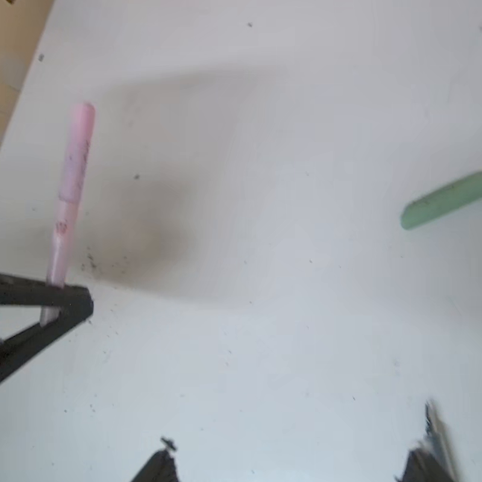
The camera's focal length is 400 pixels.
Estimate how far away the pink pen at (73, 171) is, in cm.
24.1
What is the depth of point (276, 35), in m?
0.39
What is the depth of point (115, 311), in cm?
39.4
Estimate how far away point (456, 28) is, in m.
0.29
